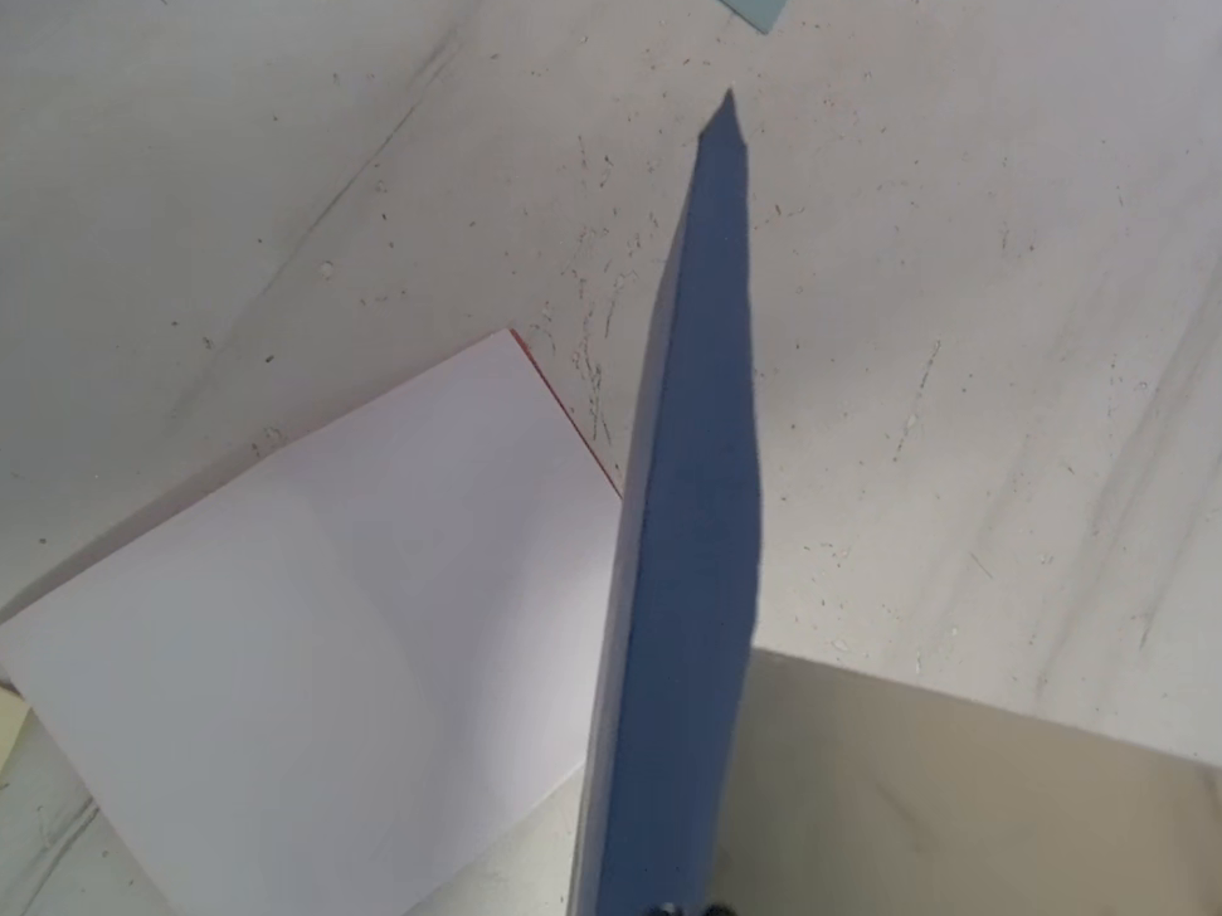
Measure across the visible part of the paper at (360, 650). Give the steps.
Real size ≈ 12.9 cm
Edges: (241, 475), (490, 842)
Size in the image = sqrt((490 - 241)^2 + (842 - 475)^2) = 443 px
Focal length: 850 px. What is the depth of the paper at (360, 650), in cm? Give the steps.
Depth = focal length * real size / size in the image = 850 * 12.9 / 443 = 24.8 cm
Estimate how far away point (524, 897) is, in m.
0.263
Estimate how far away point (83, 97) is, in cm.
26.1
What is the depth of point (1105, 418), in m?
0.373
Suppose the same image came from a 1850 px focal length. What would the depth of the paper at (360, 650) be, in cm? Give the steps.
Depth = focal length * real size / size in the image = 1850 * 12.9 / 443 = 53.9 cm
